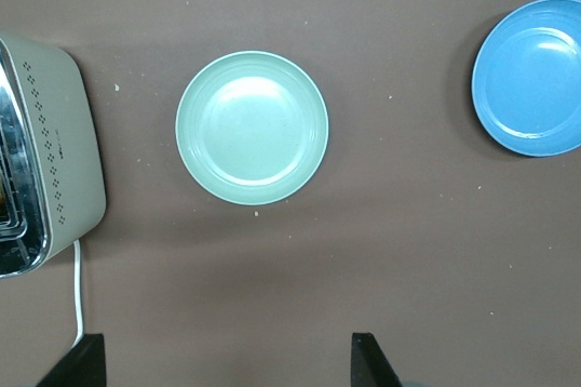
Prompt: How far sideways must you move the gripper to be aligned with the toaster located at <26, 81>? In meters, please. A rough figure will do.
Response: left by 0.22 meters

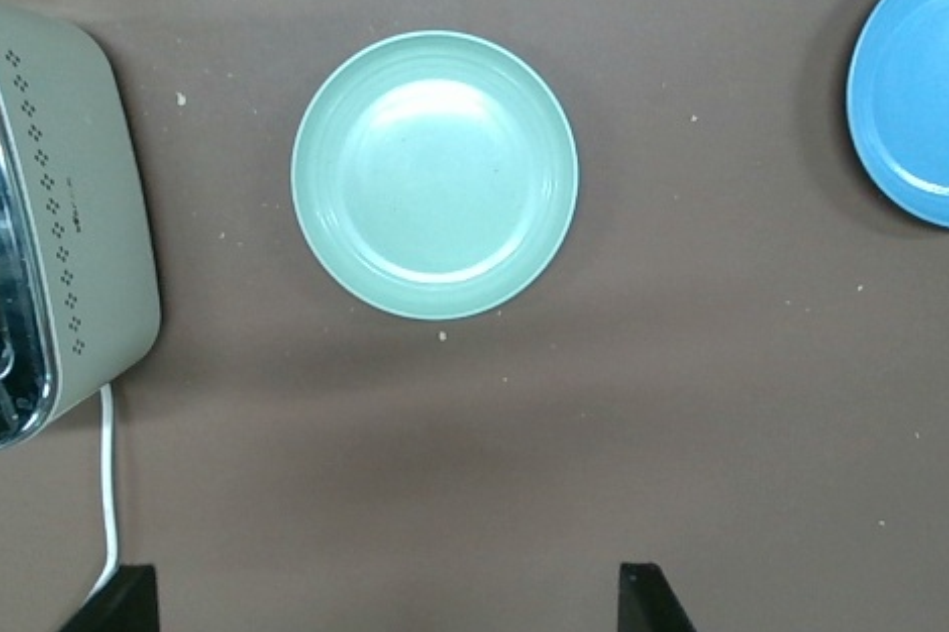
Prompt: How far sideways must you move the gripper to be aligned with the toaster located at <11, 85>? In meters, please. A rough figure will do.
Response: left by 0.21 meters

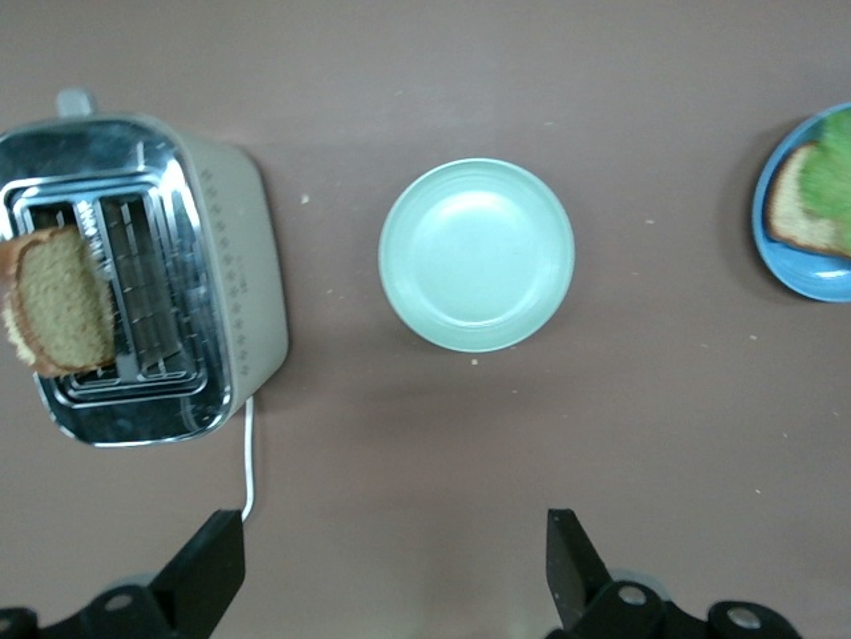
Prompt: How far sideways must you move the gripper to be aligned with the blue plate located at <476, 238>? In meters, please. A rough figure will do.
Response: right by 0.06 meters

